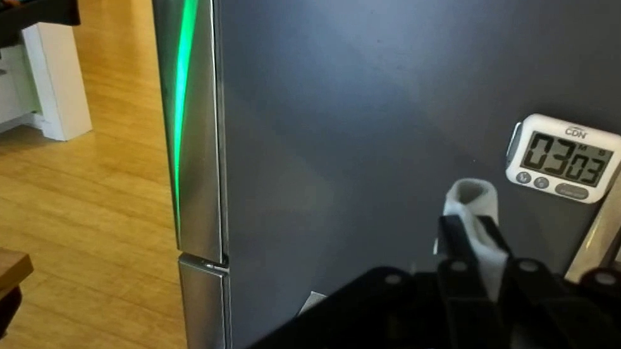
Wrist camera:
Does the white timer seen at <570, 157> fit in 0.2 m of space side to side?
Yes
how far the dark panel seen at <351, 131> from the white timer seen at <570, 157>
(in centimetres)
About 19.6 cm
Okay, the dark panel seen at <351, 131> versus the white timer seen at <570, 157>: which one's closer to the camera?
The white timer
